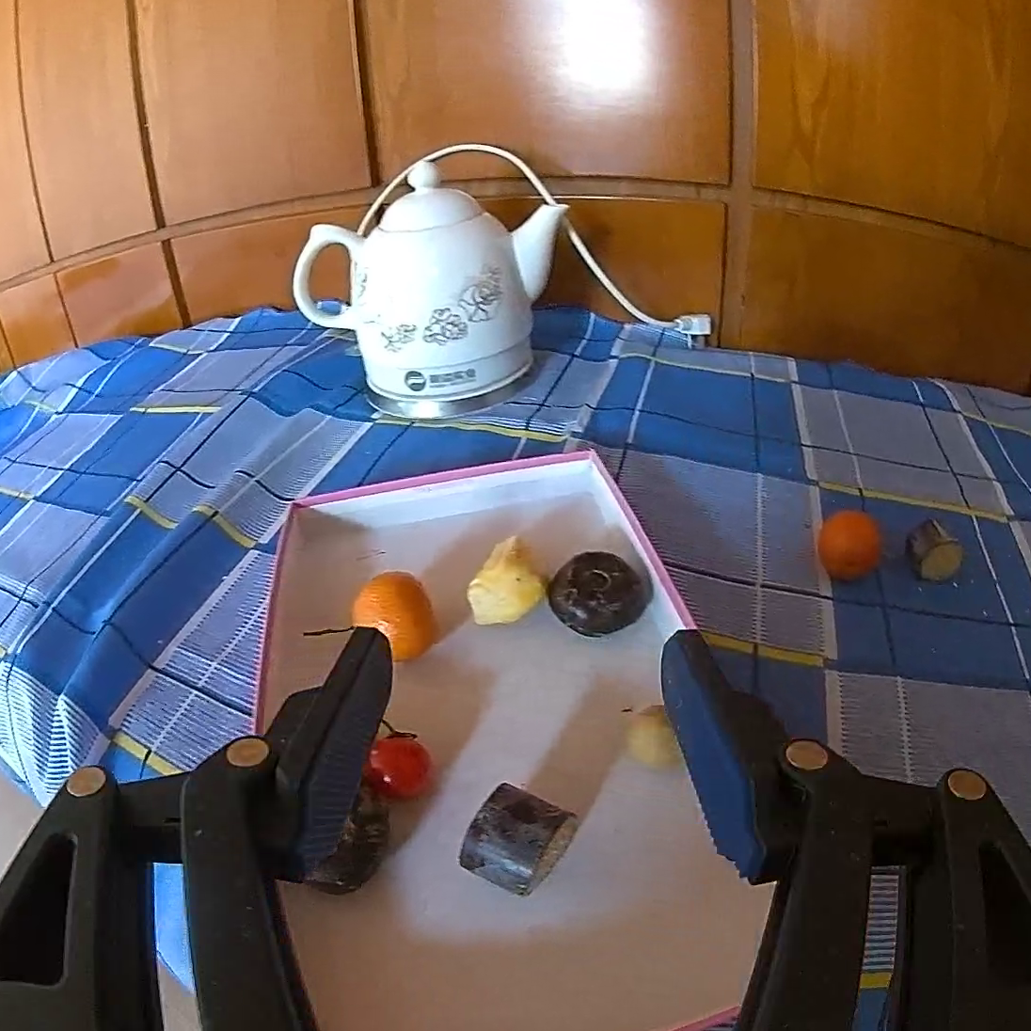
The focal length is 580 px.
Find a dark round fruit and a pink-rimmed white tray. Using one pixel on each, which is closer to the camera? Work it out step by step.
Dark round fruit: at (599, 593), depth ≈ 26.5 cm
Pink-rimmed white tray: at (630, 949), depth ≈ 15.2 cm
Compare the depths: 15.2 < 26.5
Closer: pink-rimmed white tray
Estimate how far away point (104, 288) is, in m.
0.767
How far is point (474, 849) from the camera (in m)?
0.164
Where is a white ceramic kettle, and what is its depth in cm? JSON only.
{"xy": [442, 282], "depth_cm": 40.7}
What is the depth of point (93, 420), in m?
0.538
